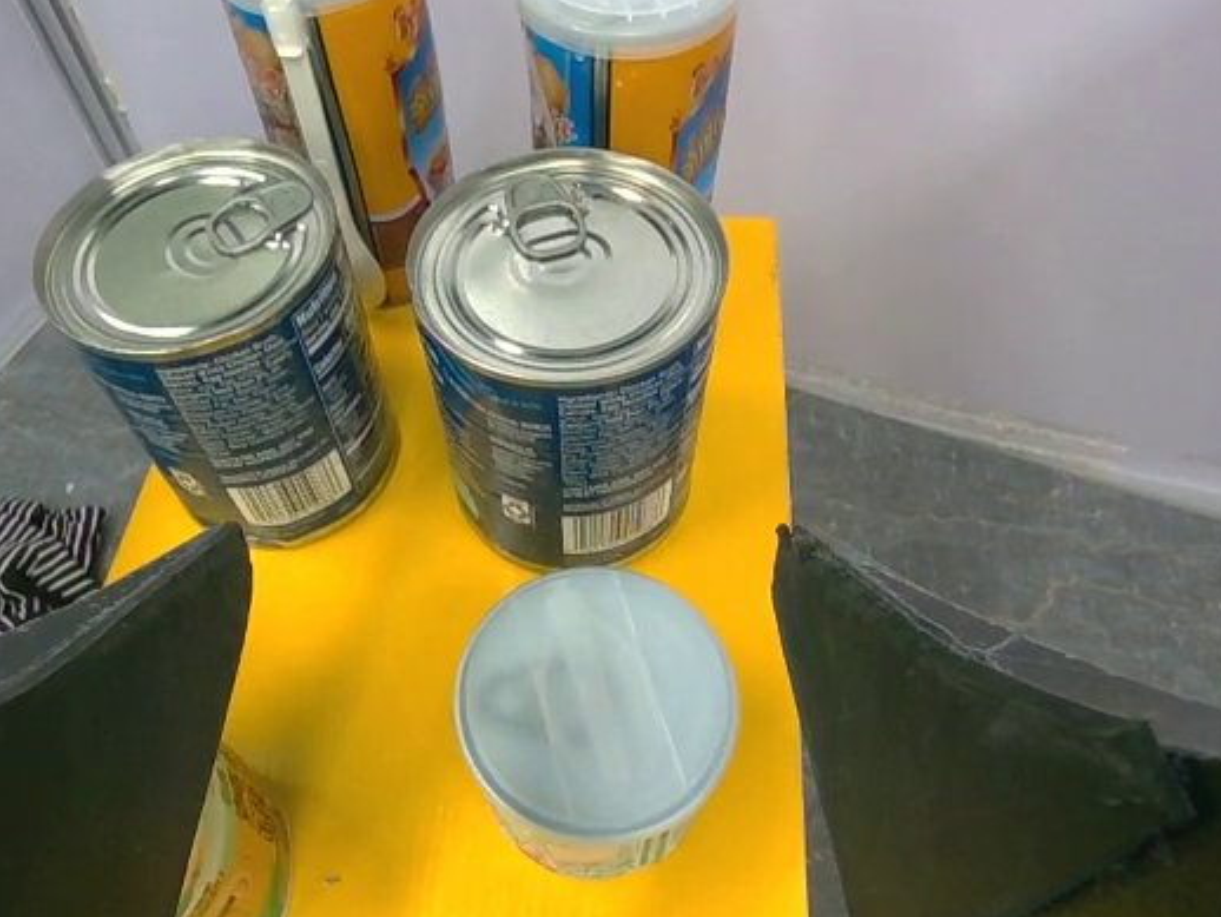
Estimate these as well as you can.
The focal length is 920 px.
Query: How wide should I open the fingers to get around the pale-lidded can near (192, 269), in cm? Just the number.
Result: 7.9
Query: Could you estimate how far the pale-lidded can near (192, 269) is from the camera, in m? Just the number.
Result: 0.257
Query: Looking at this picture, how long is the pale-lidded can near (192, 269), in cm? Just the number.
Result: 13.2
